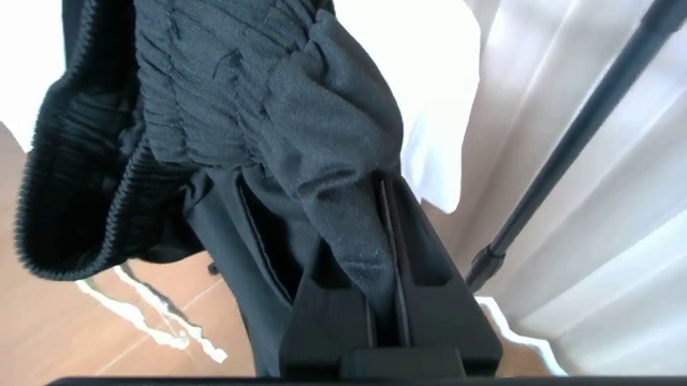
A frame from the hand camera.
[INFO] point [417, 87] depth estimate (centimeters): 55
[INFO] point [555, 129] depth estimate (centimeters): 70
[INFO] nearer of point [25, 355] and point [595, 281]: point [595, 281]
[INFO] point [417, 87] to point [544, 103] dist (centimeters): 33
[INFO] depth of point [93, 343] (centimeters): 112
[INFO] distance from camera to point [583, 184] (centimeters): 74
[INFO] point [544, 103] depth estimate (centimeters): 70
